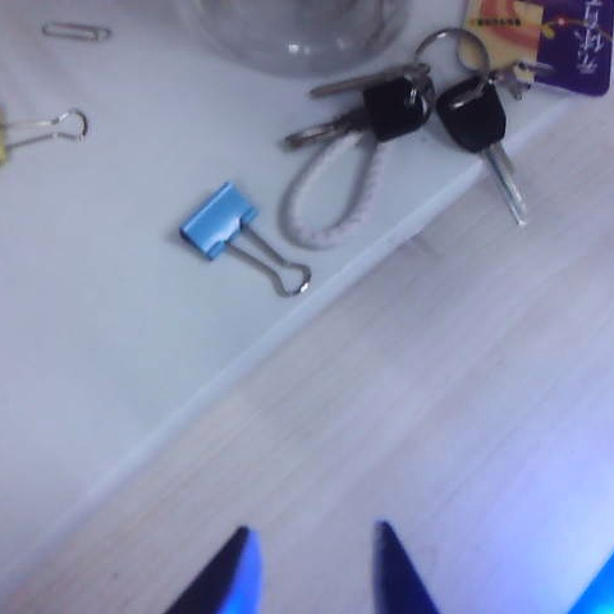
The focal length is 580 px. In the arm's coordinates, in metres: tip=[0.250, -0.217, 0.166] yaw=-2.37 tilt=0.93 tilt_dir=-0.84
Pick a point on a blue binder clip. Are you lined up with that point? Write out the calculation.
Blue binder clip: at (216, 221)
Where the gripper would land if lowered vertically: (324, 559)
Error right in the image ~ -0.045 m
Error up in the image ~ 0.109 m
Image right, in the arm's axes = (cos(yaw), sin(yaw)) = (cos(-2.37), sin(-2.37)) = (-0.717, -0.697)
Image up, in the arm's axes = (-sin(yaw), cos(yaw)) = (0.697, -0.717)
Move = error right * image right + error up * image up = -0.045 * (-0.717, -0.697) + 0.109 * (0.697, -0.717) = (0.108, -0.047) m
Goal = tip + move = (0.250, -0.217) + (0.108, -0.047) = (0.358, -0.264) m
Distance to move = sqrt(0.108**2 + (-0.047)**2) = 0.118 m
Lined up (within 0.02 m)? 0.118 >= 0.02, so no
